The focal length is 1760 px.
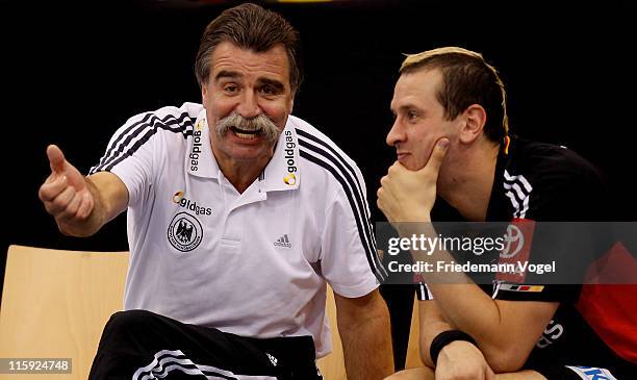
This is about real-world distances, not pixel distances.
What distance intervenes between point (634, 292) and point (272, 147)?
1025 millimetres

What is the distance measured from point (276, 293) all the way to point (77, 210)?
0.94 metres

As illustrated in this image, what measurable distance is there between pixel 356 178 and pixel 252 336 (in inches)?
20.3

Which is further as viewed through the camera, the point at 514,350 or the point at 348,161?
the point at 348,161

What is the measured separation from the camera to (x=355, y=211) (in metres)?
4.49

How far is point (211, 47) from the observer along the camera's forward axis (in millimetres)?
4430

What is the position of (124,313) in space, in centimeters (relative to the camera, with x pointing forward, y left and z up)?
(376, 41, -26)

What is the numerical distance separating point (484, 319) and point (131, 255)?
1.26 m

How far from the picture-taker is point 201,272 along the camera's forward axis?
4363mm

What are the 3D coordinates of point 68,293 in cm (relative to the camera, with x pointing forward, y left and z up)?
(519, 74, -30)

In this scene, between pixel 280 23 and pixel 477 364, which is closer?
pixel 477 364

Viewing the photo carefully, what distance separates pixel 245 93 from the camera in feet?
14.1

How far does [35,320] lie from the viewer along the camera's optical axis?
514 cm

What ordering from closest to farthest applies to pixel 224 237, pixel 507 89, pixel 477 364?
1. pixel 477 364
2. pixel 224 237
3. pixel 507 89

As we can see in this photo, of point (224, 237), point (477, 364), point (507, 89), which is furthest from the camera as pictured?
point (507, 89)

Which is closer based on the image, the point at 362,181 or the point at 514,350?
the point at 514,350

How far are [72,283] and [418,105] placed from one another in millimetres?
1539

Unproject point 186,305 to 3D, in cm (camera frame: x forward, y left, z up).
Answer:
(440, 33, -29)

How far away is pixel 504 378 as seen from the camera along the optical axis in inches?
140

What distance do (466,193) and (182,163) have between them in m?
0.76

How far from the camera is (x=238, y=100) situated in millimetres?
4289

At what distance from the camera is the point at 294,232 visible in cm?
440

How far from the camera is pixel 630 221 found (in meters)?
4.03
